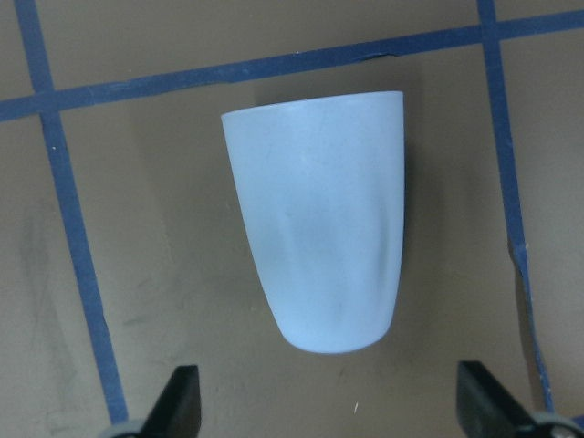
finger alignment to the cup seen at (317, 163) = Left 0.3 centimetres / up 7.9 centimetres.
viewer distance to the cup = 15.9 centimetres.
